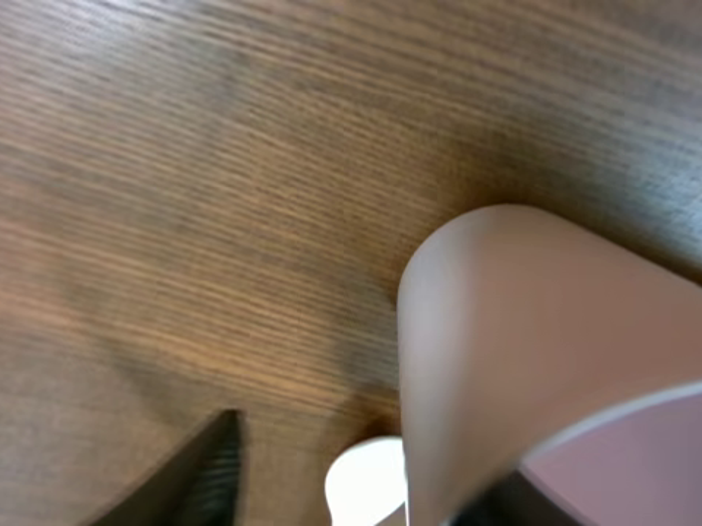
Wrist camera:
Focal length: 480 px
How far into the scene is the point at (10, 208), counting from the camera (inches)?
5.1 inches
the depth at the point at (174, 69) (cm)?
11.5 centimetres
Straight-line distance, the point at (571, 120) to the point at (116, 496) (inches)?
8.2 inches
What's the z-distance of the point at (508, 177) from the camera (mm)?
133 millimetres
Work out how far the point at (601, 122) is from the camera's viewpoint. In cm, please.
12.7 centimetres
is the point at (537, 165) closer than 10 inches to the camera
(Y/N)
Y
